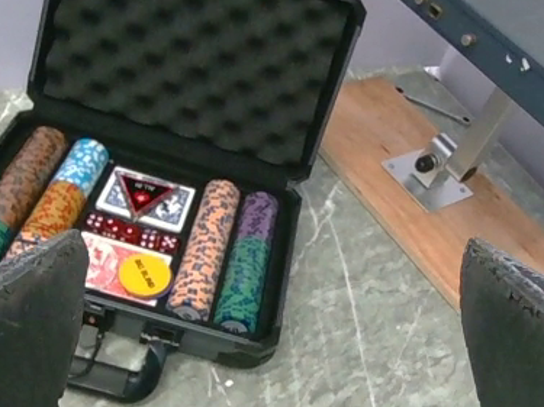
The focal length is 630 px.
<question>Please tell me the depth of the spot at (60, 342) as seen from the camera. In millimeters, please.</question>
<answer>134 mm</answer>
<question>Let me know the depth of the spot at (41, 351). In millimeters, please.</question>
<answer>124 mm</answer>
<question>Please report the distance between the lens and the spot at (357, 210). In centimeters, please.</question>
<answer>78.9 cm</answer>
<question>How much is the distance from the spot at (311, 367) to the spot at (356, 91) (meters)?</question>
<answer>0.490 m</answer>
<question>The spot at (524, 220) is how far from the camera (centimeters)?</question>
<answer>84.7 cm</answer>
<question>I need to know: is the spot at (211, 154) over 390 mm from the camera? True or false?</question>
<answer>true</answer>
